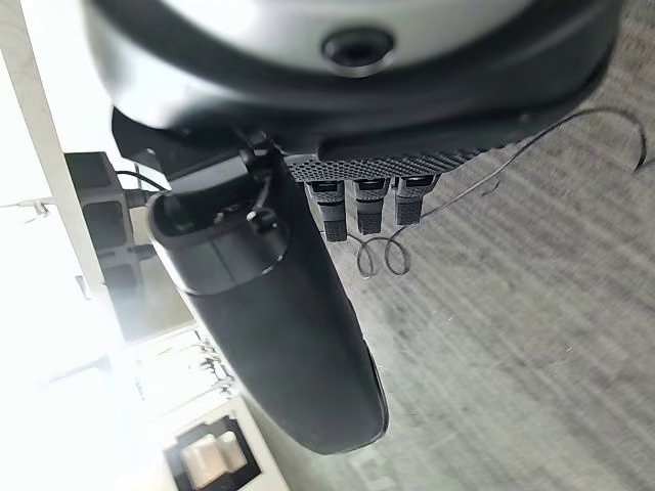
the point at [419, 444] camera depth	38.7 inches
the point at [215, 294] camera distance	2.3 inches
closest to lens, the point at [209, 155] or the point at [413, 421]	the point at [209, 155]
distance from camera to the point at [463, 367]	30.6 inches
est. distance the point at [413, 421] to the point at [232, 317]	42.6 inches
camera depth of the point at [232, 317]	2.4 inches
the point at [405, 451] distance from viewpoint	41.0 inches
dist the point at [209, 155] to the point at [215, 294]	1.0 inches
